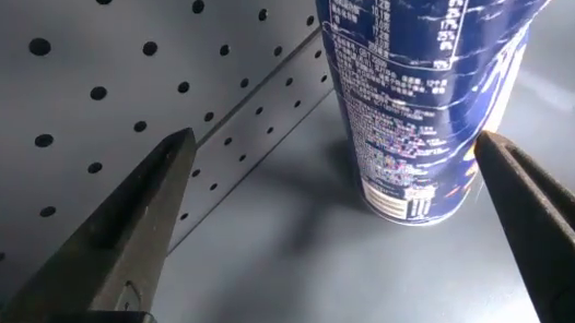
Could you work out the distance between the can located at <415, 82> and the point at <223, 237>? Approximately 15.8 centimeters
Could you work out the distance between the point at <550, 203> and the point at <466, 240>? Approximately 11.0 centimeters
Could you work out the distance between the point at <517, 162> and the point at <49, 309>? Approximately 11.8 centimeters
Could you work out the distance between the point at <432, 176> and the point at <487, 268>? Approximately 7.5 centimeters
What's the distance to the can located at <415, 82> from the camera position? Approximately 9.9 centimeters
